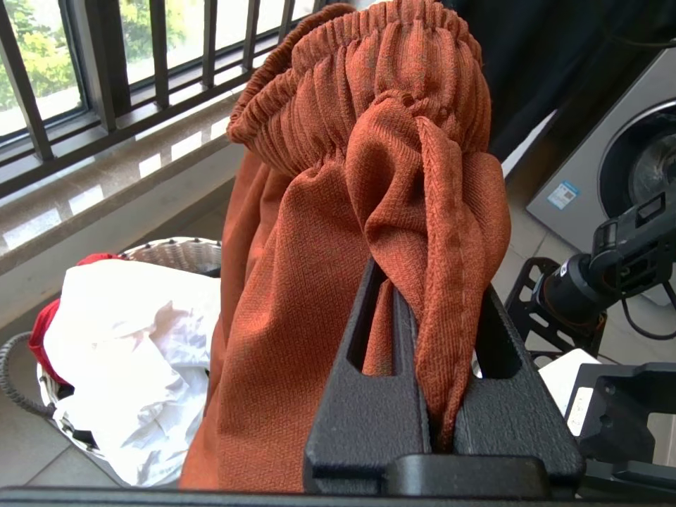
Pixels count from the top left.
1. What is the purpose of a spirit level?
A spirit level is used to check whether a surface is perfectly horizontal or vertical.
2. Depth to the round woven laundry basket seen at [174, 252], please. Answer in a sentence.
The photo places the round woven laundry basket seen at [174, 252] at a depth of 31.0 inches.
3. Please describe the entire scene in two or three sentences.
In the foreground, a black gripper grasps a reddish-brown piece of clothing with an elasticated edge. To the left, a basket containing white and red cloth stands on a tiled floor beneath a window with dark bars. To the right are a grey front-loading machine with a round door and parts of black robotic equipment.
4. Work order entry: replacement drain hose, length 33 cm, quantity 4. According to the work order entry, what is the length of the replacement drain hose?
The replacement drain hose is 33 cm long.
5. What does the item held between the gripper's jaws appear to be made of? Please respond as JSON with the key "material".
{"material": "woven fabric"}
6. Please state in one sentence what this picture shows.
A black gripper holds a reddish-brown garment with a gathered waistband in a tiled area beside a barred window.
